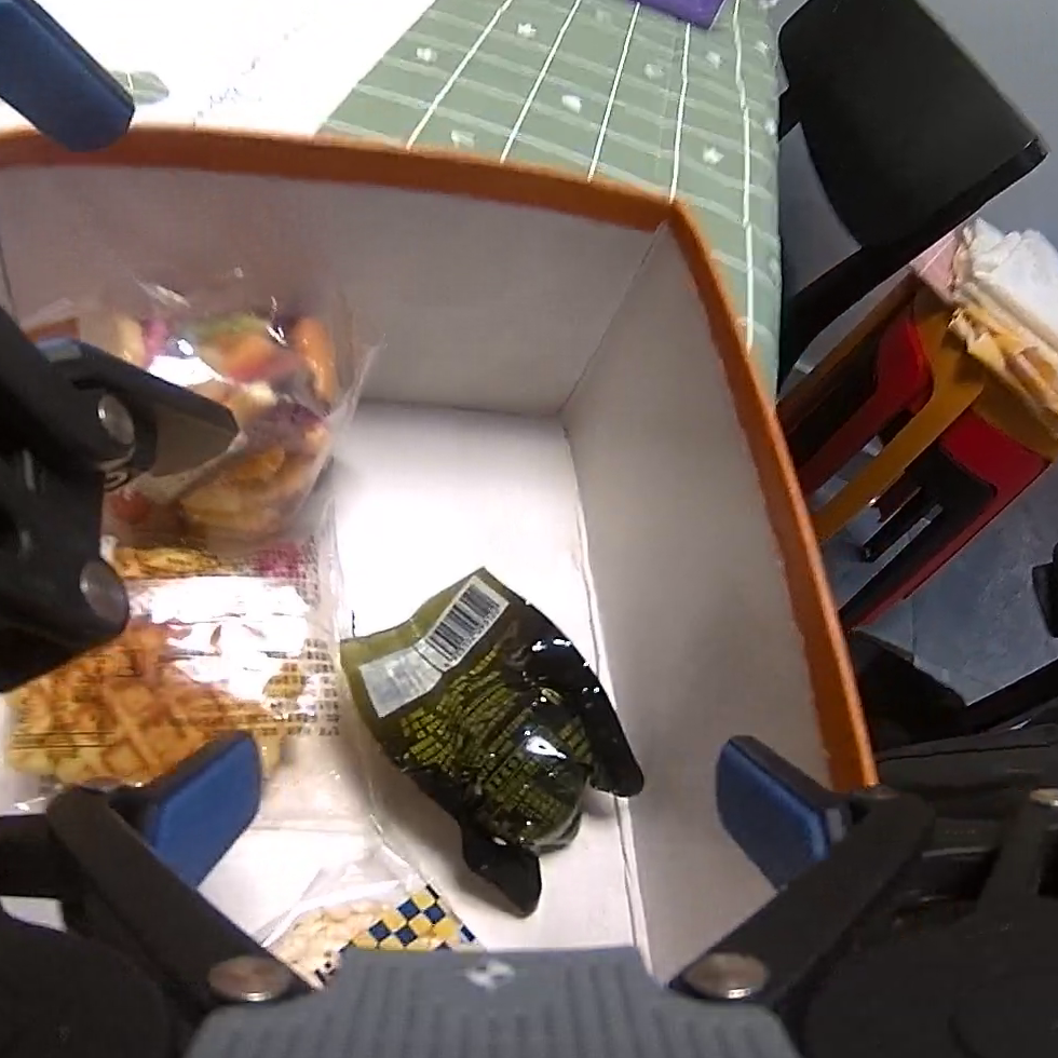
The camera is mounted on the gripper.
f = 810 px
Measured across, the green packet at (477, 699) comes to 6.1 centimeters.
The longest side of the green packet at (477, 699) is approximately 8.7 centimeters.
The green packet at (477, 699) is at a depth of 23.8 centimeters.
